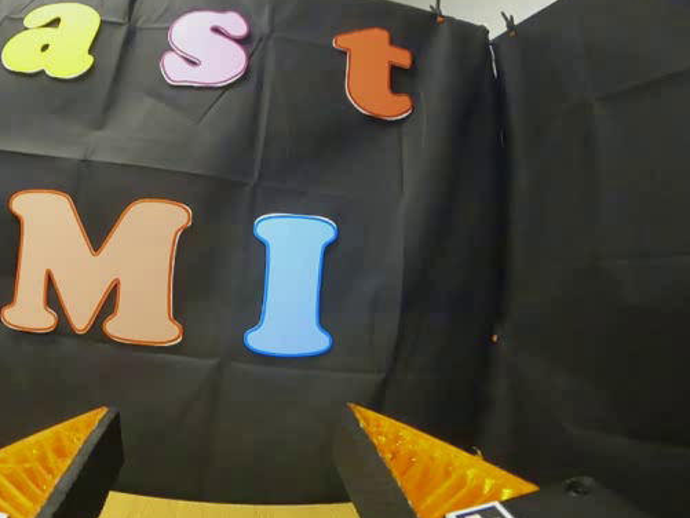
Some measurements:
**Question:** Depth reading at the point at (358, 243)?
**Answer:** About 78.7 centimeters

**Question:** If I'm looking through this camera, how far away is the point at (478, 324)?
**Answer:** About 84.9 centimeters

**Question:** Can you tell how far the point at (106, 47) is from the camera?
**Answer:** About 70.6 centimeters

**Question:** So how far away from us is the point at (196, 42) in this picture?
**Answer:** About 76.2 centimeters

**Question:** What distance is the point at (86, 75) from the camera at?
**Answer:** About 68.6 centimeters

**Question:** Could you estimate how far the point at (57, 59) is from the camera?
**Answer:** About 67.2 centimeters

**Question:** Can you tell how far the point at (406, 186) is from the camera?
**Answer:** About 83.7 centimeters

**Question:** Estimate, in the real 3D scene, the distance from the point at (358, 243) to the point at (406, 186).
**Answer:** About 16.0 centimeters

